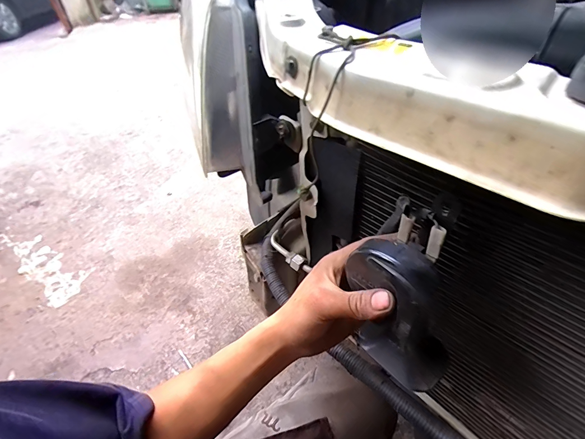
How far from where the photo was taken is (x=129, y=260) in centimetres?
121.2

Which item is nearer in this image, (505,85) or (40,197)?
(505,85)

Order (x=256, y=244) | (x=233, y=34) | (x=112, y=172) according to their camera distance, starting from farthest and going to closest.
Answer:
(x=112, y=172) → (x=256, y=244) → (x=233, y=34)

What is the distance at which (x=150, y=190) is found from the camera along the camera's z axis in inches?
63.25

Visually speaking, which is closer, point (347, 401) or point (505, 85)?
point (505, 85)

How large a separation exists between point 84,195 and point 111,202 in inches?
7.10

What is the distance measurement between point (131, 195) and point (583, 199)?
68.07 inches

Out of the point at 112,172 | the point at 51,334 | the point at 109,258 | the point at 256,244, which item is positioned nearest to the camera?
the point at 256,244

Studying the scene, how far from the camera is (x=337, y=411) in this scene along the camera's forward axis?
489 mm

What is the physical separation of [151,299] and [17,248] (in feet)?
2.230

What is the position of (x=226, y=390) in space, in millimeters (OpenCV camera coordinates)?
(-65, 168, 308)

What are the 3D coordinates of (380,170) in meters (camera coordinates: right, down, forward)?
(0.090, -0.050, 0.320)

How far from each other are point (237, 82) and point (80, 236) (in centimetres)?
130.4

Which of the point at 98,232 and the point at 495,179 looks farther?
the point at 98,232

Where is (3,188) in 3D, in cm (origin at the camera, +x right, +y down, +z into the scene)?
(-148.4, -16.0, 161.2)

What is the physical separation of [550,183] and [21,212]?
6.118 ft

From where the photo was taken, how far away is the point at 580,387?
298 mm

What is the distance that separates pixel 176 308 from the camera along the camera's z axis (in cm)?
103.9

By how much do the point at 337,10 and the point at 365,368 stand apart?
482 mm

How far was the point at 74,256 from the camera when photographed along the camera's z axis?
1.236 meters

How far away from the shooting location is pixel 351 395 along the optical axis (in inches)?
20.18

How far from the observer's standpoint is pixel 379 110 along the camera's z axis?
0.216m

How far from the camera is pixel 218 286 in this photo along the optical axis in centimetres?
110.4
